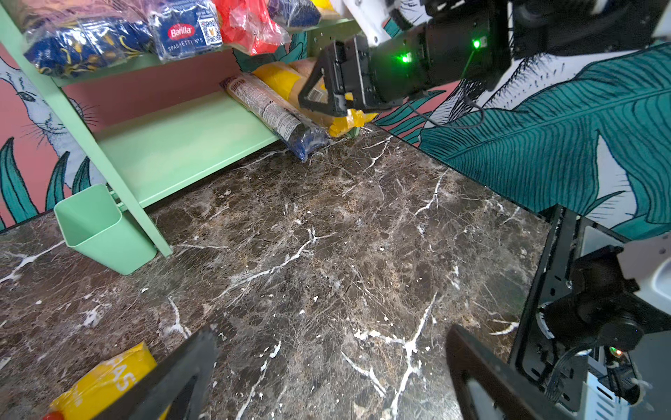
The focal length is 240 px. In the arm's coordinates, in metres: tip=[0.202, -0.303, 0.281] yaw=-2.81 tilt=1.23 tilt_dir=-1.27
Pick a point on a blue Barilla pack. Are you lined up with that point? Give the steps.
Blue Barilla pack: at (182, 21)
Going straight down, the gripper lands at: (308, 409)
Error right in the image ≈ -0.131 m
Error up in the image ≈ 0.229 m
Image right, in the arm's axes = (cos(yaw), sin(yaw)) = (cos(-2.81), sin(-2.81)) = (-0.946, -0.326)
Image up, in the arm's axes = (-sin(yaw), cos(yaw)) = (0.326, -0.946)
Move = error right * image right + error up * image up = -0.131 * (-0.946, -0.326) + 0.229 * (0.326, -0.946) = (0.199, -0.174) m
New position = tip + move = (0.202, -0.303) + (0.199, -0.174) = (0.401, -0.477) m
Distance to move = sqrt(0.199^2 + (-0.174)^2) = 0.264 m
Lined up (within 0.02 m)? 0.264 >= 0.02, so no
